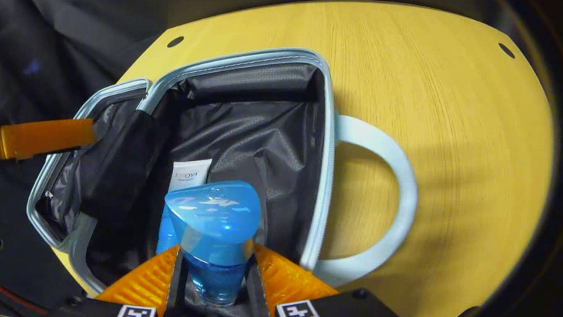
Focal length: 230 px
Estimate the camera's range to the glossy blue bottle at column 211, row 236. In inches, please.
about 3.3 inches

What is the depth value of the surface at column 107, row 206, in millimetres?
about 194 millimetres

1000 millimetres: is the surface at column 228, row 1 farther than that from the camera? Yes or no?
no

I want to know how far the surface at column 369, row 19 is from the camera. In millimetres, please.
about 366 millimetres

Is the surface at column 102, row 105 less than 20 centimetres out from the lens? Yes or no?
no

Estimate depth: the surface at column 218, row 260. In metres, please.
about 0.095 metres

